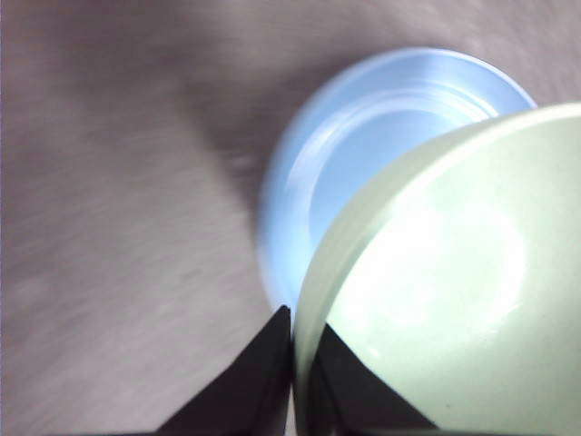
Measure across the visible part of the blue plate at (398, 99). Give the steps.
Physical size: about 17.1 cm
Edge pixels: (258, 242), (473, 58)
Apparent size = sqrt((473 - 258)^2 + (242 - 58)^2) = 283 px
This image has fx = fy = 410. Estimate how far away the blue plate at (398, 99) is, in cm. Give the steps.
Distance from the camera = focal length * physical size / apparent size = 410 * 17.1 / 283 = 24.8 cm
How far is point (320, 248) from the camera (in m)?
0.119
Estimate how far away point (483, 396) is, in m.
0.153
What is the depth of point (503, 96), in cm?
26.5
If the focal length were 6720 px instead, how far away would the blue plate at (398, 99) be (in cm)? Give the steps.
Distance from the camera = focal length * physical size / apparent size = 6720 * 17.1 / 283 = 406.0 cm
